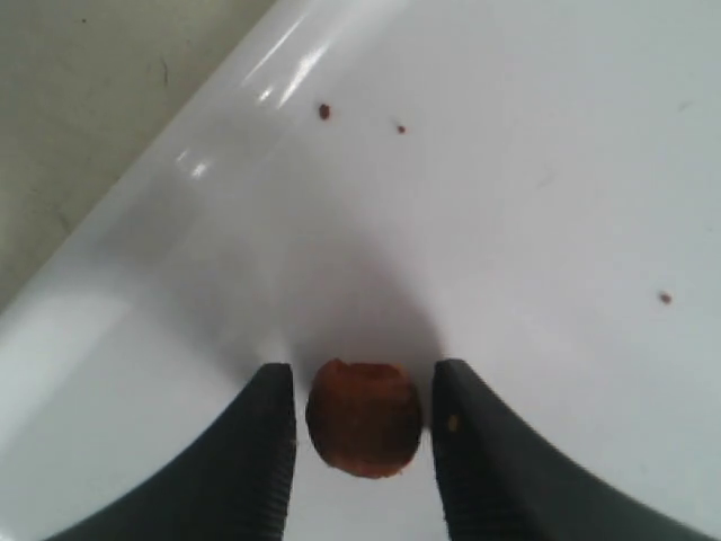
The 3D distance between the spot at [236, 203] and the spot at [670, 282] comes to 10 centimetres.
Looking through the camera, the spot at [349, 407] is about 11 centimetres away.
Straight-line distance, the spot at [480, 475] to the spot at [349, 407]: 3 centimetres.
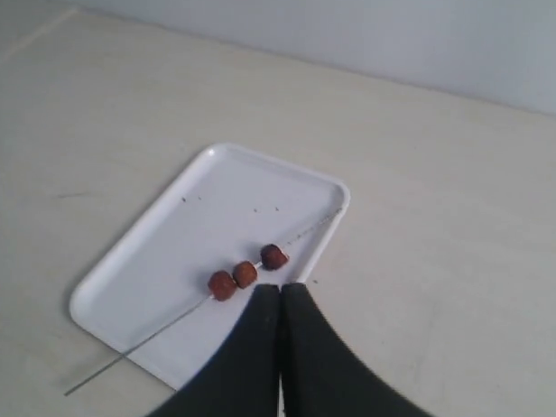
The 3D distance between the spot at [412, 130] and the spot at [459, 182] comes to 10 centimetres.
Looking through the camera, the spot at [199, 407] is about 7 centimetres away.
Straight-line distance, the spot at [155, 131] to the spot at [199, 407]: 57 centimetres.
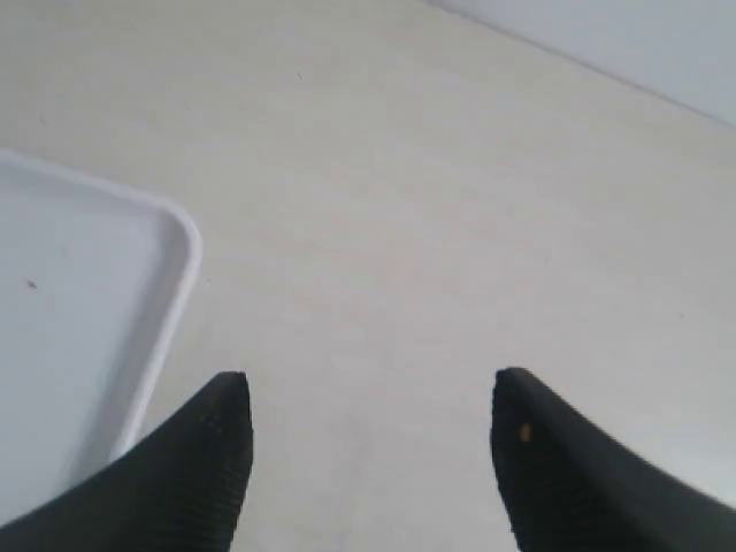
The 3D distance between the spot at [397, 459] and the spot at [368, 350] comes to 6 centimetres.
Looking through the camera, the spot at [189, 139] is about 32 centimetres away.
Straight-line distance, the spot at [612, 399] to the spot at [214, 165]: 27 centimetres.
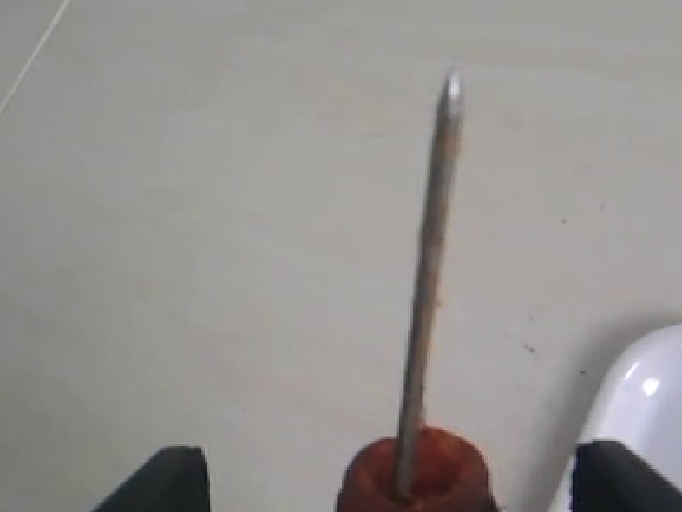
The 3D distance between the spot at [92, 98] and the spot at [294, 94] comes to 17 centimetres.
Looking through the camera, the spot at [294, 94] is about 46 centimetres away.
Straight-line distance, the spot at [681, 323] to the spot at [294, 361]: 17 centimetres.
